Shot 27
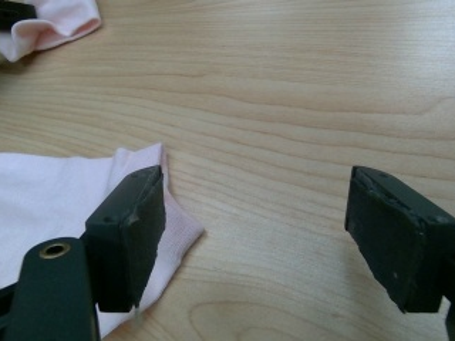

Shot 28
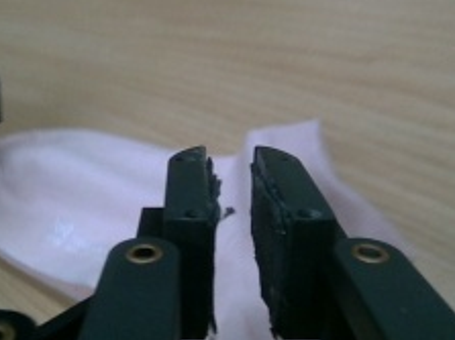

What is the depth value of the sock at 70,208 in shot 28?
Roughly 190 millimetres from the viewpoint.
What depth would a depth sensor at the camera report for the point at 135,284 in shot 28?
Maybe 64 millimetres.
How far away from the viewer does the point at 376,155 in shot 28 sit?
It's about 174 millimetres away.
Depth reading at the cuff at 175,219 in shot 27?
Depth: 143 millimetres.
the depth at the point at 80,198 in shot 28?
That's 190 millimetres.
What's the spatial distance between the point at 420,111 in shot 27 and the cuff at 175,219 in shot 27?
It's about 124 millimetres.
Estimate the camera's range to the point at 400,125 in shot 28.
About 180 millimetres.
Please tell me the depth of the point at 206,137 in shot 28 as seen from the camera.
203 millimetres or so.
